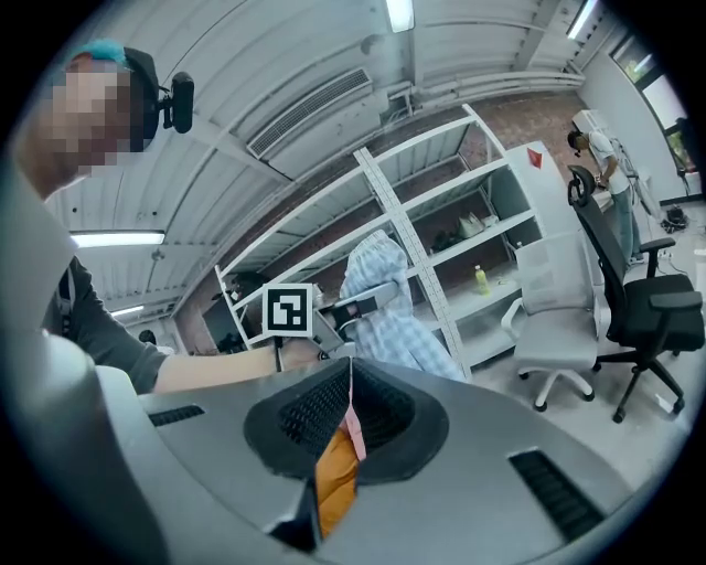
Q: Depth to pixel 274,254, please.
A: Looks like 1.97 m.
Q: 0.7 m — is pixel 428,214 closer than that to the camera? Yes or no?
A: No
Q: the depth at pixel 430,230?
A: Maybe 1.62 m.
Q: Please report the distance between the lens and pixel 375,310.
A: Maybe 0.23 m.
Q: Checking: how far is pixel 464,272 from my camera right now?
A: 1.58 m from the camera.
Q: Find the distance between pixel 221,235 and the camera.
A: Roughly 2.52 m.
